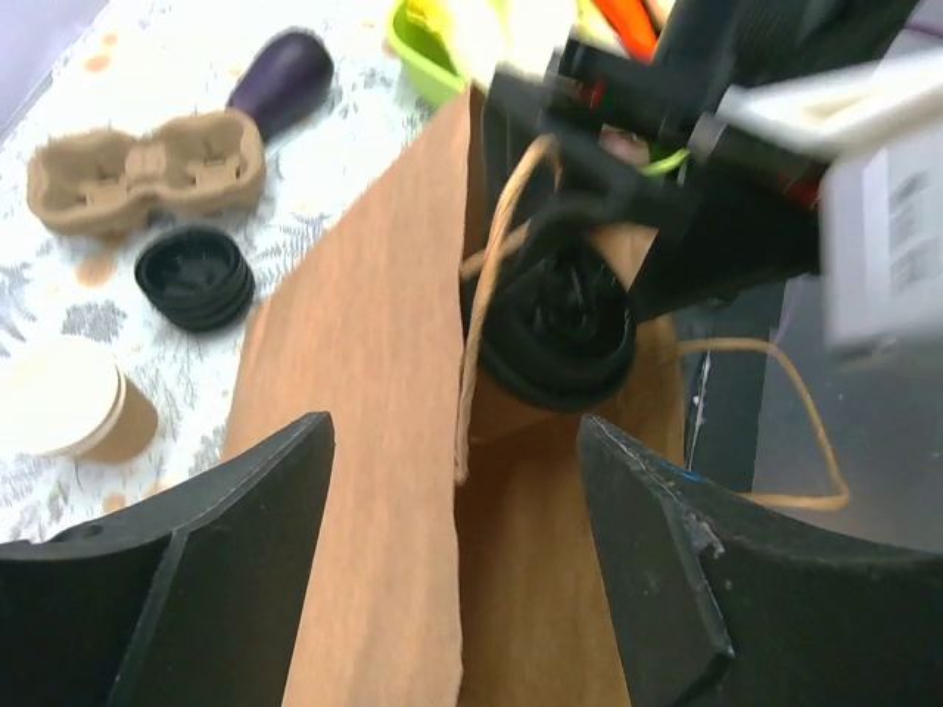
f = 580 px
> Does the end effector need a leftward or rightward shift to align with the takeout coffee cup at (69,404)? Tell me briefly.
The takeout coffee cup at (69,404)? left.
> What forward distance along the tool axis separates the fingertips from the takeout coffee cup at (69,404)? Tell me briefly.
It's 15.6 cm.
